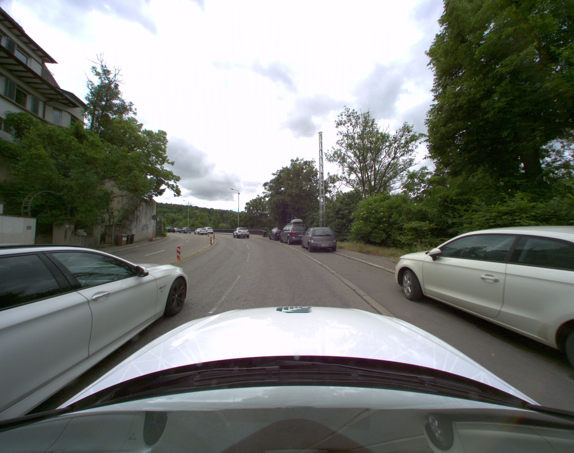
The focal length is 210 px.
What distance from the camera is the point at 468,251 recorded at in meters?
3.15

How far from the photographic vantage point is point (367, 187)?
22.9 metres

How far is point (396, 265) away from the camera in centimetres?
461

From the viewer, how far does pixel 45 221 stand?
40.6 ft

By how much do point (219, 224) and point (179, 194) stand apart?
3689 cm

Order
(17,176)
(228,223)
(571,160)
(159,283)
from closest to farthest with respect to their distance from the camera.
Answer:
(159,283), (571,160), (17,176), (228,223)

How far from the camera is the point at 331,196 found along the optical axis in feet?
69.1

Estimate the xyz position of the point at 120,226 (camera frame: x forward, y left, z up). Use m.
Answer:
(20.87, 16.57, -0.09)

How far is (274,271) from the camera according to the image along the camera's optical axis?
7.31 meters

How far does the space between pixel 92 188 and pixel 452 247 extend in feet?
57.6

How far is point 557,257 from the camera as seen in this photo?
7.31 ft

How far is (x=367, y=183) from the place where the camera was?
2191 centimetres

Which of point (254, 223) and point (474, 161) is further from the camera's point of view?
point (254, 223)

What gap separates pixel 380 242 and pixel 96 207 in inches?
732

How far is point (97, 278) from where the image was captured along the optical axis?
2.24 m

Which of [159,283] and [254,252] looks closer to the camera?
[159,283]

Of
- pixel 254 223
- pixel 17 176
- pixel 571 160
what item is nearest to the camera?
pixel 571 160

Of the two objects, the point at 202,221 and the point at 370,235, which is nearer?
the point at 370,235

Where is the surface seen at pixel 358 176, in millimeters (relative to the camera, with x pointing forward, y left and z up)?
(22173, -6935, 4931)

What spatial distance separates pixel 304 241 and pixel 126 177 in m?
12.0

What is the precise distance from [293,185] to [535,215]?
733 inches

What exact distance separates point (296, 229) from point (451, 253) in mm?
14338

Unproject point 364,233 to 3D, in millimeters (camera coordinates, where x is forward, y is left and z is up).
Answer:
(12301, -4213, -476)
